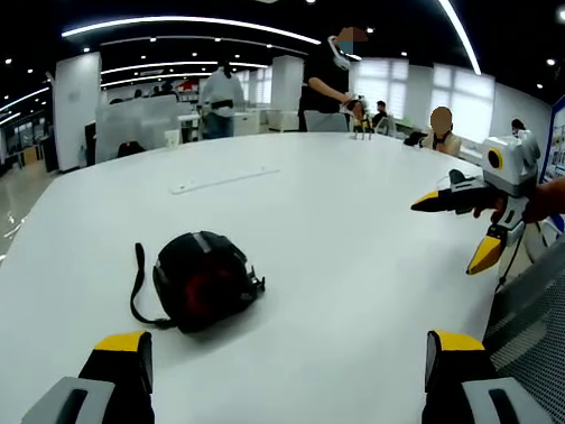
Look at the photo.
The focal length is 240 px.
Say whether the surface at column 409, row 80 sits closer to the lens than the surface at column 140, row 119 does.

nope

Tell me which of the surface at column 386, row 237 and the surface at column 425, row 310 is more distant from the lens.

the surface at column 386, row 237

Would you say the surface at column 368, row 227 is behind the surface at column 474, row 140, depth-wise, from the camera's view?

nope

What distance separates the surface at column 456, row 53 from the camera?

3074 mm

Could you work out the distance between the surface at column 386, row 237 and the surface at column 368, row 227?

42 mm

